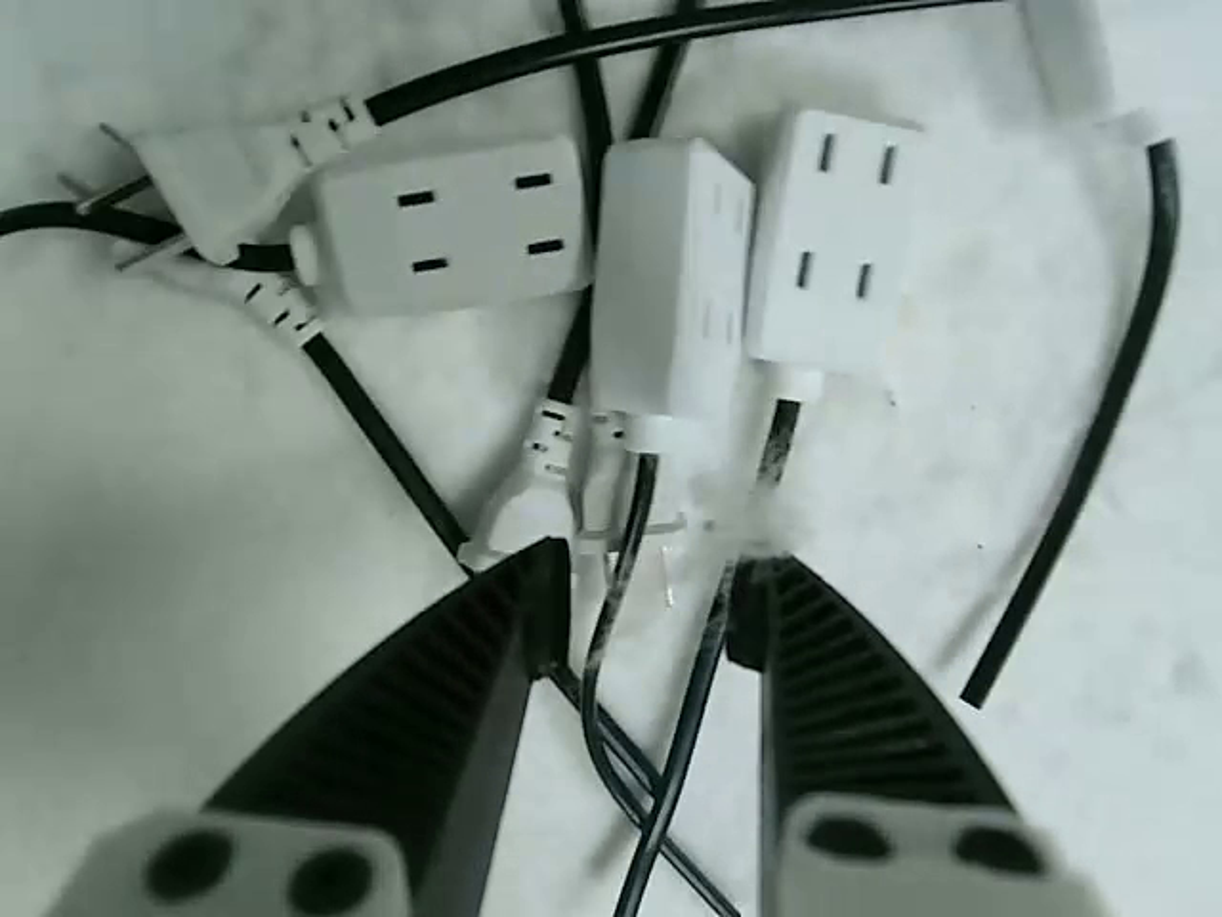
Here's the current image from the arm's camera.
Give me a length estimate for the outlet socket seen at (443, 251). Give it in m. Return JSON.
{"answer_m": 0.049}
Hey, how wide's the outlet socket seen at (443, 251)? Give it in m. Return JSON.
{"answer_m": 0.028}
